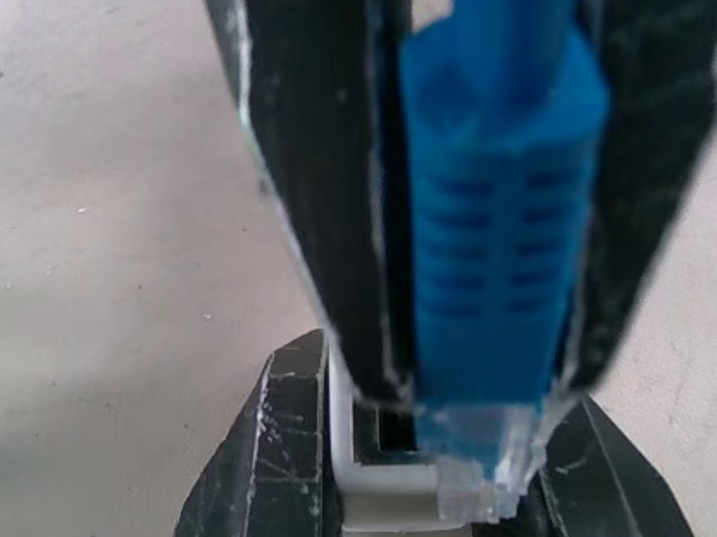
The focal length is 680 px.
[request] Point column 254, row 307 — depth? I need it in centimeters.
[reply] Looks like 10.2 centimeters.
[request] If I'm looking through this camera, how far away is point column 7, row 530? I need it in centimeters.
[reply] I'd say 9.0 centimeters.
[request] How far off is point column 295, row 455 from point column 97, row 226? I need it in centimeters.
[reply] ~6.4 centimeters
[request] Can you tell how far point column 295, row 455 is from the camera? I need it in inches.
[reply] I'd estimate 2.6 inches.
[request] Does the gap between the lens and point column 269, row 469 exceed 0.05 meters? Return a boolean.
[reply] True
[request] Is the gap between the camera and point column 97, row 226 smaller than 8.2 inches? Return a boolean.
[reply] True
